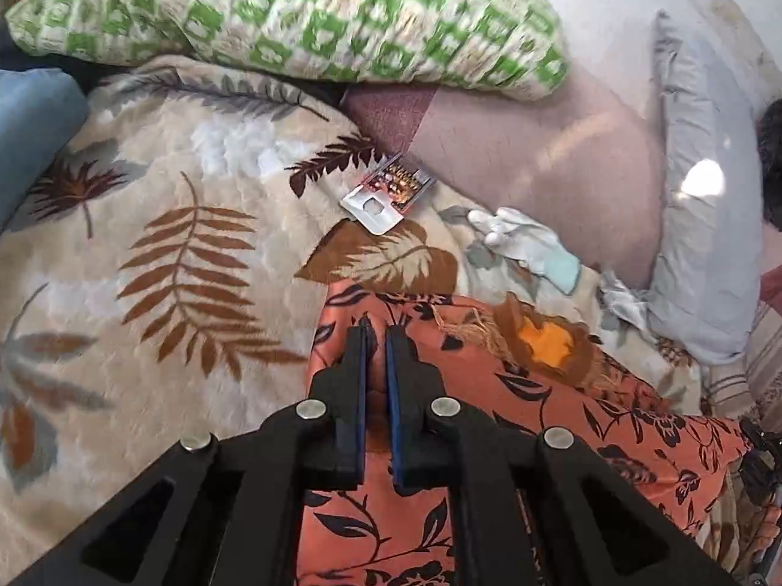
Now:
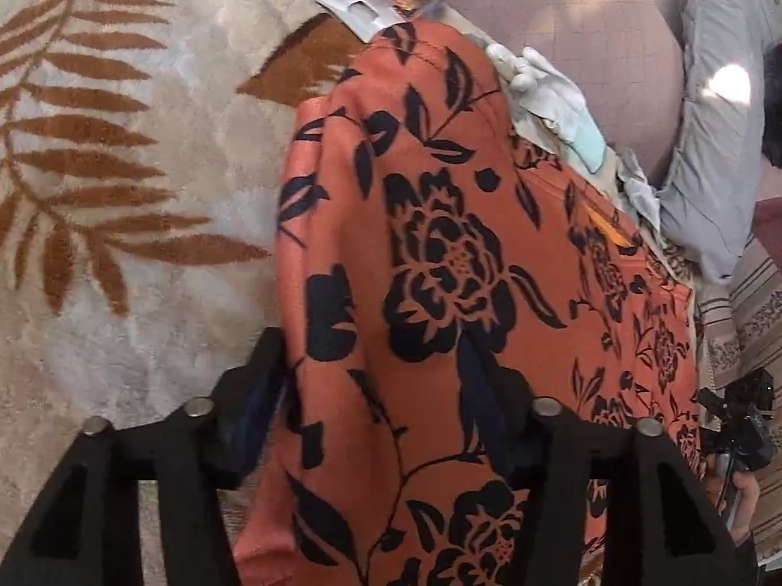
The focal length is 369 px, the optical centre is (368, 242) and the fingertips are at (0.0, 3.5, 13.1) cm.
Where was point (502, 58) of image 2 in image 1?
[479, 220]
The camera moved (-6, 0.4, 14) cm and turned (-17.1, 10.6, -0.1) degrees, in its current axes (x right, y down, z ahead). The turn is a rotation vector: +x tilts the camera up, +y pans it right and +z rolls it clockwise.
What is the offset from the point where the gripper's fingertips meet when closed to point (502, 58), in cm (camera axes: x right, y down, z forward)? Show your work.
Match in image 1: (479, 220)
Lens distortion: too large to triangulate
Depth by eye ~ 26.9 cm
Right of the camera ~ 11.3 cm
Down from the camera ~ -15.6 cm
From the fingertips = (right, down, depth) - fingertips = (11.3, -15.6, 26.9) - (0.0, 3.5, 13.1) = (11.3, -19.1, 13.8) cm
Between the fingers? no
